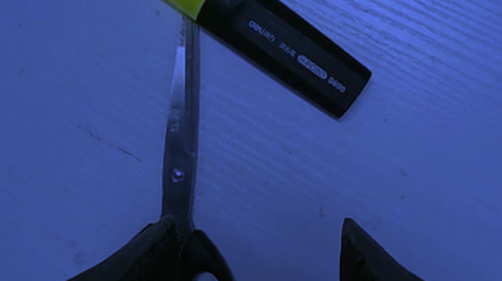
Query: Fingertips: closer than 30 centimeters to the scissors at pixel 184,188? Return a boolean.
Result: True
